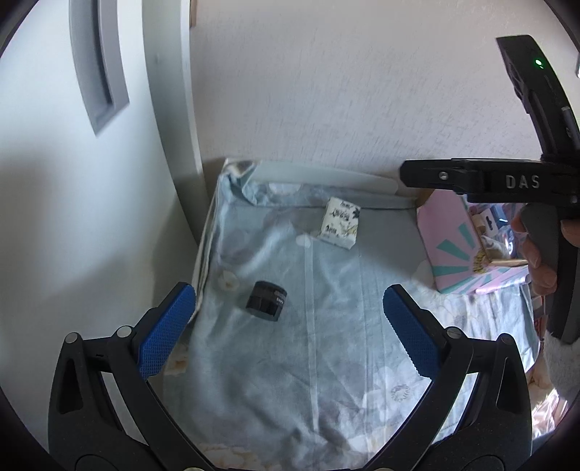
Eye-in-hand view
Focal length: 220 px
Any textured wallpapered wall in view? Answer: yes
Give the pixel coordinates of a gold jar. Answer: not visible
